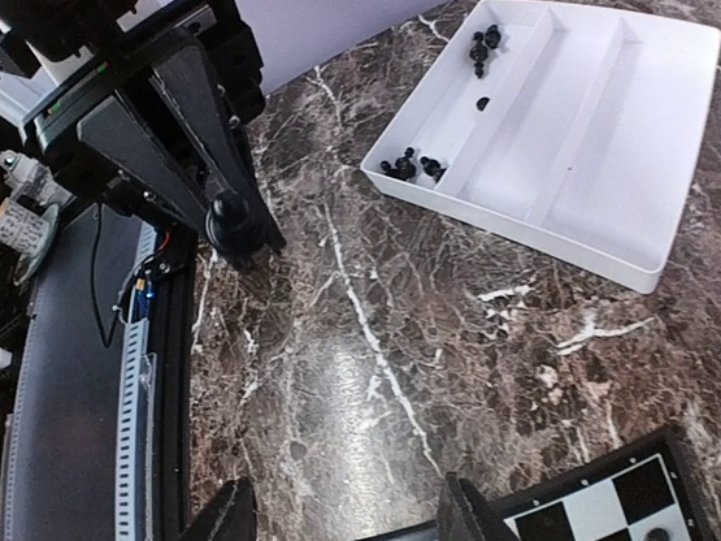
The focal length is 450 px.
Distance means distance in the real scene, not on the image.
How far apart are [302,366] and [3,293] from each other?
10.759 feet

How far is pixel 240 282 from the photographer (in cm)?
45.4

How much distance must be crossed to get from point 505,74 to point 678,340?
302 mm

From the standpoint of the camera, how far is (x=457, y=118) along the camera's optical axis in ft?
1.344

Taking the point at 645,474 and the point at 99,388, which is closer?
the point at 645,474

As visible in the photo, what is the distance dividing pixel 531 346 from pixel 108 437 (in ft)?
1.540

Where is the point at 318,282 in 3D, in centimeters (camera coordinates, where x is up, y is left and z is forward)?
(-1.1, 3.8, 40.4)

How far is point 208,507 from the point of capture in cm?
7.7

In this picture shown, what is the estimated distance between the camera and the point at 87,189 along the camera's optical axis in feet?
0.554

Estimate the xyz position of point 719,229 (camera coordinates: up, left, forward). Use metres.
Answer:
(0.030, -0.261, 0.251)

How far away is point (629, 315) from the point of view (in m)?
0.264

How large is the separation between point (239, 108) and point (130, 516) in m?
0.429

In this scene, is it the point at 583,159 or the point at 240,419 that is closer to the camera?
the point at 583,159

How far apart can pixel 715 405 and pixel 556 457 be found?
111 mm

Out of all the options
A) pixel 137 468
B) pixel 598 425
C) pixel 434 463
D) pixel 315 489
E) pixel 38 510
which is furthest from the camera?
pixel 38 510

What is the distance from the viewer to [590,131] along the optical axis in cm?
33.4

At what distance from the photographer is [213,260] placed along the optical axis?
1.615 feet

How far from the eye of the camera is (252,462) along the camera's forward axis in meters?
0.349

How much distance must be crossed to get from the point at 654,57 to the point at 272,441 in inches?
19.59

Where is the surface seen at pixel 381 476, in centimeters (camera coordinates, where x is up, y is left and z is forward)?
(-14.7, -1.6, 29.7)

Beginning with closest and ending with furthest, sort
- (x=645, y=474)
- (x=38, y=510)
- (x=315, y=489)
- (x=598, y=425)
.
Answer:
(x=645, y=474), (x=598, y=425), (x=315, y=489), (x=38, y=510)

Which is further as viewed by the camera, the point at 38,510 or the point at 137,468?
the point at 38,510

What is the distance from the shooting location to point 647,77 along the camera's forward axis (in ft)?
1.072
